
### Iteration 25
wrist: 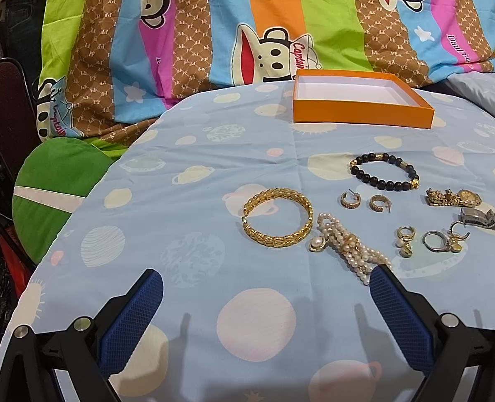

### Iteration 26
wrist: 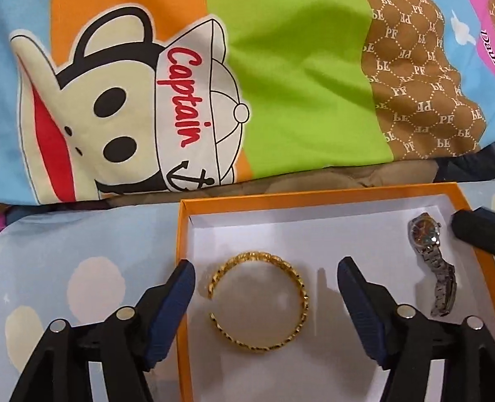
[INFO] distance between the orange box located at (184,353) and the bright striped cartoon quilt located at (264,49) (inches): 9
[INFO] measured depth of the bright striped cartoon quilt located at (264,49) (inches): 7
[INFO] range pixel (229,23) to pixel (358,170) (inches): 7
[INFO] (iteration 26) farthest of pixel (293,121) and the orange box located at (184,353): pixel (293,121)
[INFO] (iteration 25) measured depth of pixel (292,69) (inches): 21
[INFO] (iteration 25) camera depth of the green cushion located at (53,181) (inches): 16
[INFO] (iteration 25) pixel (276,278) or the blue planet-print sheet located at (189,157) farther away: blue planet-print sheet located at (189,157)
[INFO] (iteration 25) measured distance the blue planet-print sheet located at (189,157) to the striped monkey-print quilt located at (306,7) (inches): 21
